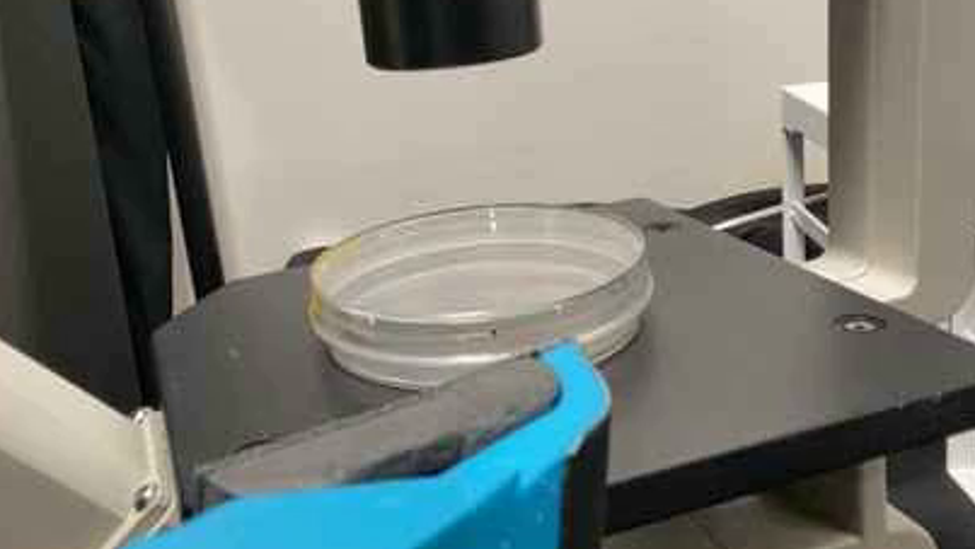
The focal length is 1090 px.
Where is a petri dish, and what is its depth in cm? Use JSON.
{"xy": [424, 298], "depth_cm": 27.0}
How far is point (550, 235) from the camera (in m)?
0.300
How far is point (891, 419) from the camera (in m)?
0.232
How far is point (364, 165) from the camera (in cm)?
100.9
